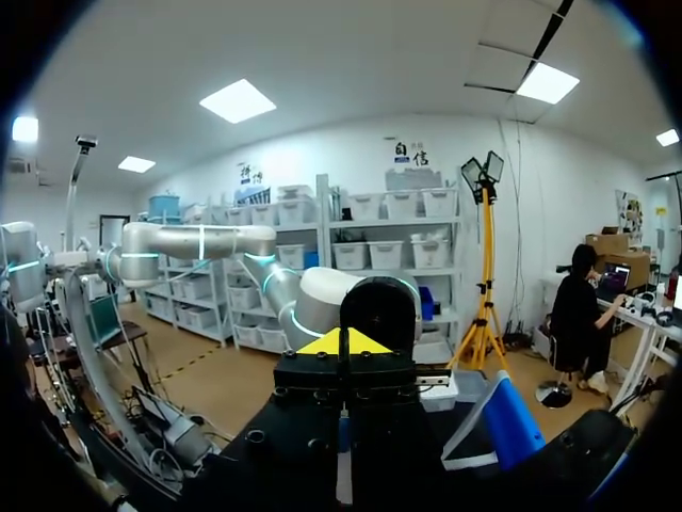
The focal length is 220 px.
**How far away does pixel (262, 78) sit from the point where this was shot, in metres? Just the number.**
1.44

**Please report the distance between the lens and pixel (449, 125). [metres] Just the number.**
2.07

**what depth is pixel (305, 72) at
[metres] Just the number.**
1.44

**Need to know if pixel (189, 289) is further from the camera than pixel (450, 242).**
yep

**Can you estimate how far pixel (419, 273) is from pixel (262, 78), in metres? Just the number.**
2.15

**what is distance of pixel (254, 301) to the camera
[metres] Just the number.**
2.26

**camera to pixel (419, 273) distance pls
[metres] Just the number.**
1.74

